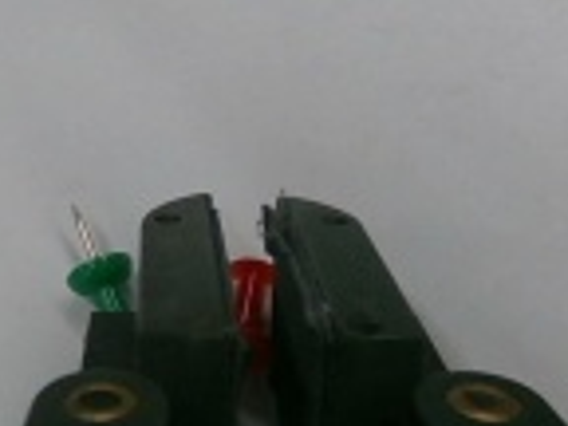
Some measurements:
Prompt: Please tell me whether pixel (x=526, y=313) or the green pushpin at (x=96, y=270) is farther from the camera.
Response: pixel (x=526, y=313)

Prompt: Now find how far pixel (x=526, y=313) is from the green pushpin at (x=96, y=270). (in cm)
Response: 5.8

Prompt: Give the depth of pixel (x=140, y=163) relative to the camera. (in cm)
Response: 12.7

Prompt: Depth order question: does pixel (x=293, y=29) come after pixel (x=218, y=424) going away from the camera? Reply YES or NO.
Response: YES

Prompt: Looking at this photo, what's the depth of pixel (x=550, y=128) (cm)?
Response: 13.1

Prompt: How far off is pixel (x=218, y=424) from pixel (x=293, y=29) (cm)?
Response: 8.0

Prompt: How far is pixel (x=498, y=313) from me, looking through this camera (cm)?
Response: 11.7

